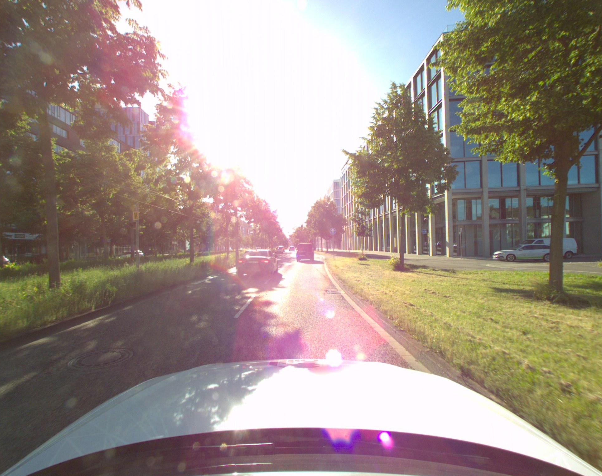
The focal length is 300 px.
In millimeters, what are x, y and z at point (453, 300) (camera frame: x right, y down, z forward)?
(3566, 1449, 7201)

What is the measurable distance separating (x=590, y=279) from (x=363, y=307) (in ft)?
29.7

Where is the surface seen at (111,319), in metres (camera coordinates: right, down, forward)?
(-4.03, 1.70, 6.19)

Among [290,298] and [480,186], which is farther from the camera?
[480,186]

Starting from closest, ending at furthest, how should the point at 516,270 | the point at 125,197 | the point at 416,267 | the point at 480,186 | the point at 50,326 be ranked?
the point at 50,326
the point at 516,270
the point at 416,267
the point at 125,197
the point at 480,186

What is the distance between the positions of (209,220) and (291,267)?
1630 inches

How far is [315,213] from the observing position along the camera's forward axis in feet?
190

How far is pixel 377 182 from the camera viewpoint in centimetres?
1625

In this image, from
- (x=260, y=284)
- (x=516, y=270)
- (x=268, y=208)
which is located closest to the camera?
(x=260, y=284)

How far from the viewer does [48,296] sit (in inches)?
243

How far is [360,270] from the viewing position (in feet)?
55.2

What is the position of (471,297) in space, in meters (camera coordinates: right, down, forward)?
(4.31, 1.49, 7.80)

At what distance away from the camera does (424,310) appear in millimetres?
5888

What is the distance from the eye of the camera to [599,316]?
5601mm

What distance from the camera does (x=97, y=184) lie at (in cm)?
2414

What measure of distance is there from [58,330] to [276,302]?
467 cm

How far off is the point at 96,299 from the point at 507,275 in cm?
1468

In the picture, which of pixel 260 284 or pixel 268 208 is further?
pixel 268 208

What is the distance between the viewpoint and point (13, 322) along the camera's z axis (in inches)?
187

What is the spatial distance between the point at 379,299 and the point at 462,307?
180 cm

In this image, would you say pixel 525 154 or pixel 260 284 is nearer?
pixel 525 154

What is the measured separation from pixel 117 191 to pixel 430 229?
3555 centimetres

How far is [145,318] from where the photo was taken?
6183 millimetres
